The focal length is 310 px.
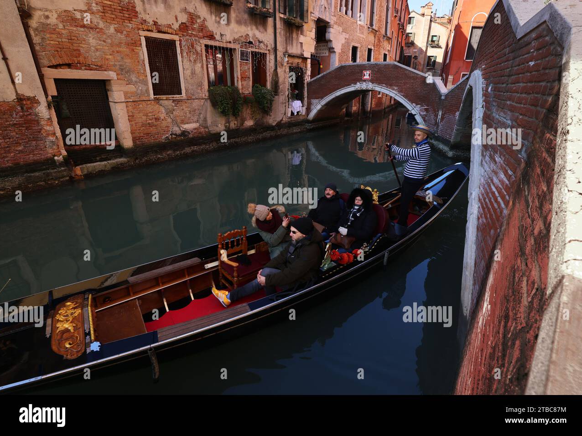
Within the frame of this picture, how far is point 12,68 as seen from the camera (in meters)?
5.17

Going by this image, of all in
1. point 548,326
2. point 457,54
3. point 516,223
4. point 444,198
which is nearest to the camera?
point 548,326

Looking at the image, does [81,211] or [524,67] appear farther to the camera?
[81,211]

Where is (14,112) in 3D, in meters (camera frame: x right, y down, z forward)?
(-4.73, -1.81, 5.33)

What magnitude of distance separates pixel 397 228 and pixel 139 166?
629cm

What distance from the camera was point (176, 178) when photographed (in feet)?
22.9

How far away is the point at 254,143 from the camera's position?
410 inches

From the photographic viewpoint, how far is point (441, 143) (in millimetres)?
9847

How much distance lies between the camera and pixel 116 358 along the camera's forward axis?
6.80 ft

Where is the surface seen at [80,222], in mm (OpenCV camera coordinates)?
(-3373, 65, 4981)

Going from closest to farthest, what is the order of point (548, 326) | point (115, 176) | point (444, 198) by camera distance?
point (548, 326) < point (444, 198) < point (115, 176)

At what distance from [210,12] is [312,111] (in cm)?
571

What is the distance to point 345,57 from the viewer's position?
555 inches

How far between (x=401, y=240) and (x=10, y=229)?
18.2ft

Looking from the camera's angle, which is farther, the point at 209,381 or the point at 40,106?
the point at 40,106

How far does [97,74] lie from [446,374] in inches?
302

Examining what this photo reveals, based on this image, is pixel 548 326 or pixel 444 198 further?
pixel 444 198

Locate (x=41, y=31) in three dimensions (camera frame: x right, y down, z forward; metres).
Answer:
(-4.41, -3.30, 5.49)

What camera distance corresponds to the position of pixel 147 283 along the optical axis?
2775 mm

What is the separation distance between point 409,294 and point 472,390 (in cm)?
212

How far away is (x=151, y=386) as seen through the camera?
237 centimetres

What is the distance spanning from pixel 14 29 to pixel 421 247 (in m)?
7.32

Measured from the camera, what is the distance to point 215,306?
9.14 feet
